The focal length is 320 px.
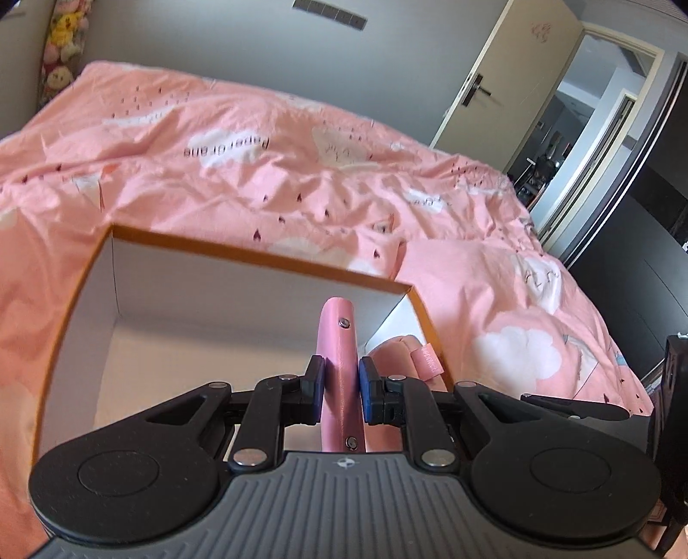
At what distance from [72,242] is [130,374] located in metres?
0.17

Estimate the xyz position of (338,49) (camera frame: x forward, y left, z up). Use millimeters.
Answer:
(1513, 44, 1407)

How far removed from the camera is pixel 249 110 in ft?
2.04

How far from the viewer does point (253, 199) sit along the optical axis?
0.52 m

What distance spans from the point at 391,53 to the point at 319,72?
471 mm

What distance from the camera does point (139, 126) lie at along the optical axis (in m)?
0.50

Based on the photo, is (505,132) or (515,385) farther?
(505,132)

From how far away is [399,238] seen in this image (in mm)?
566

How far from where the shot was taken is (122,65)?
64.0cm

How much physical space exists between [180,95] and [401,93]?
1506 millimetres

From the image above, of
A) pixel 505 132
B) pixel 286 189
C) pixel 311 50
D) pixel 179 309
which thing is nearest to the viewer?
pixel 179 309

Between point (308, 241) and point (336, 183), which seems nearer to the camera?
point (308, 241)

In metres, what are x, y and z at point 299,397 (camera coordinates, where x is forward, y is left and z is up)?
(0.106, 0.016, -0.038)

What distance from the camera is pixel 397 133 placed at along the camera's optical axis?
3.766 feet

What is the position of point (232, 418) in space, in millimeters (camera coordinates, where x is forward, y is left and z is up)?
(89, 35, -40)

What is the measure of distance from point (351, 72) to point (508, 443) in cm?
206.5

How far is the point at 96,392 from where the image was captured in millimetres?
210

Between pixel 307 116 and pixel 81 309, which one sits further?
pixel 307 116

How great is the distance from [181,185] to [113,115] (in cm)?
43.7

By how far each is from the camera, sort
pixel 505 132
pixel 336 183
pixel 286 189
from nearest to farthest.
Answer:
pixel 286 189 → pixel 336 183 → pixel 505 132

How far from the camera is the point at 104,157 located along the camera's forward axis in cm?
41.2

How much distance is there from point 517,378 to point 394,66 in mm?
1970

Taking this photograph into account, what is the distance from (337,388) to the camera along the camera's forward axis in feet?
0.47
